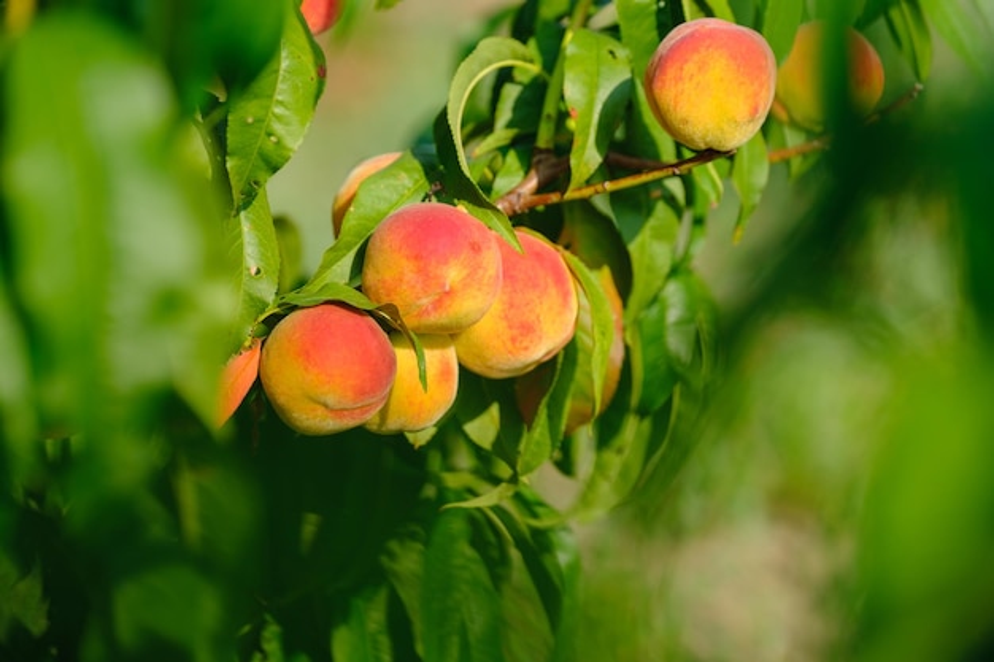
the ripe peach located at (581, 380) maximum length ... 8 centimeters
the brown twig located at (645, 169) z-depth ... 93 centimeters
